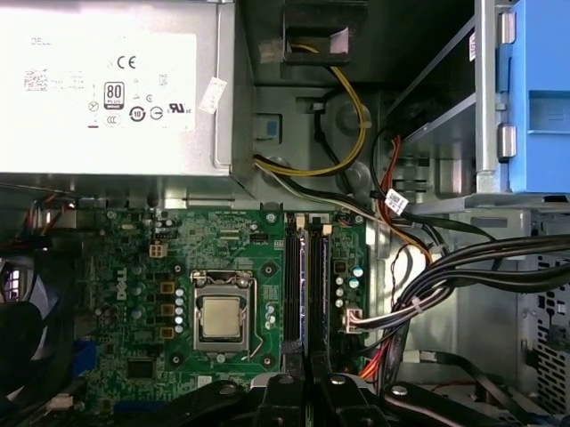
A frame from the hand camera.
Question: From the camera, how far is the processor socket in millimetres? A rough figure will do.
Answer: Estimated at 284 mm.

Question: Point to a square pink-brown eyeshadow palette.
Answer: I don't see any square pink-brown eyeshadow palette in this image.

